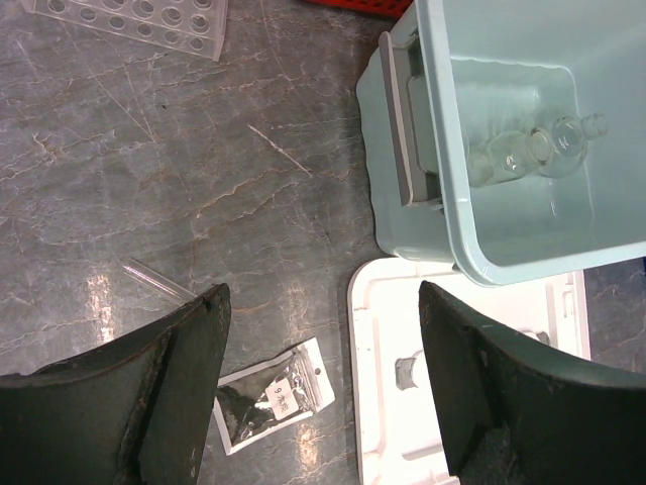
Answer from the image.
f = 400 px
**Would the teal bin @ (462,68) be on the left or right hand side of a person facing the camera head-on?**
left

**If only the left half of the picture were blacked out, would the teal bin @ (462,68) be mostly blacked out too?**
no

